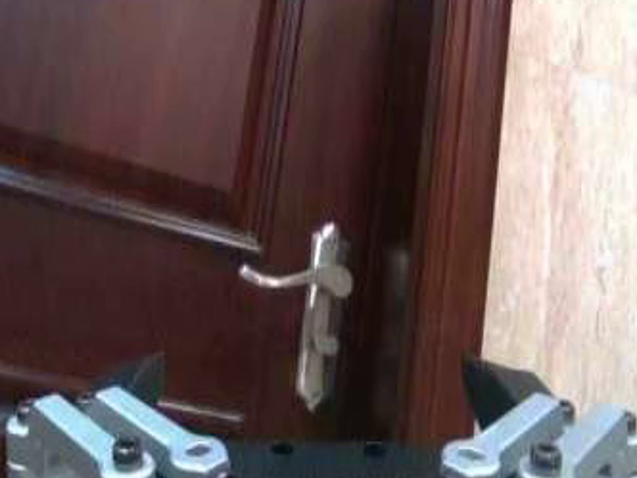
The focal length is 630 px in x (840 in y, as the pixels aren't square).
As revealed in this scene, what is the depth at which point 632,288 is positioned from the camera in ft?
2.264

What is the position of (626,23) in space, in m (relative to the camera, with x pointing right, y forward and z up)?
(0.347, 0.710, 0.183)

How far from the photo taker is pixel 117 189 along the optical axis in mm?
613

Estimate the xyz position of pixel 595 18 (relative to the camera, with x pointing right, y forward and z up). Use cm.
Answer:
(30.8, 69.7, 18.5)

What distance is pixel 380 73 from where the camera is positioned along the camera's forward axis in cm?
71.6

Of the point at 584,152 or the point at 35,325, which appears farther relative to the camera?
the point at 584,152

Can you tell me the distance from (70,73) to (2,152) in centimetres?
8.6

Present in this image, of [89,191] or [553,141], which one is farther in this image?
[553,141]

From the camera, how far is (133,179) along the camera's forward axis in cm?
61.9

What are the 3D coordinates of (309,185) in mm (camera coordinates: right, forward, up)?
(-11, 682, 45)

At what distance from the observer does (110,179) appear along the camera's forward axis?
24.08 inches

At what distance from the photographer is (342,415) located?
677 mm

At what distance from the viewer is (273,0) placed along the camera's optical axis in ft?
2.232

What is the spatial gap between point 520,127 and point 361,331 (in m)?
0.232

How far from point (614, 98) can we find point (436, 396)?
0.330 meters

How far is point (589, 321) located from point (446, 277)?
178mm

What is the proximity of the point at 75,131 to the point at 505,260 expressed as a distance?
44.2 cm

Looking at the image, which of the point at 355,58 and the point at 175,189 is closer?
the point at 175,189

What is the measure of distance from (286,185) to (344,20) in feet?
0.529

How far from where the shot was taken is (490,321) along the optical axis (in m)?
0.636

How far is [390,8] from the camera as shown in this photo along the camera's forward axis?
2.374 feet
